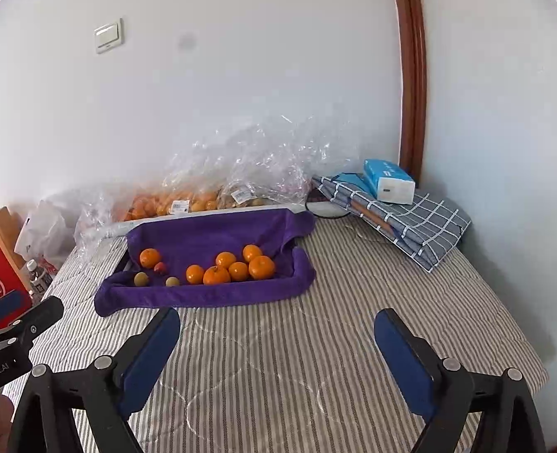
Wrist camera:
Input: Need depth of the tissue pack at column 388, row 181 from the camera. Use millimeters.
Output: It's roughly 496 millimeters from the lens.
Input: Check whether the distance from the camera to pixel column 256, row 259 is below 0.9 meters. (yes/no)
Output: yes
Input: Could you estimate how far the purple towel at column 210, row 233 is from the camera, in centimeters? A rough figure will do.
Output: 51 centimeters from the camera.
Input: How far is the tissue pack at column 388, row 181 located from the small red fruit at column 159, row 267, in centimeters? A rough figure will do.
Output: Roughly 48 centimeters in a straight line.
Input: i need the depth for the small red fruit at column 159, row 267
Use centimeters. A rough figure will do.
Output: Roughly 41 centimeters.
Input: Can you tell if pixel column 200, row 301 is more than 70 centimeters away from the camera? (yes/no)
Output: no
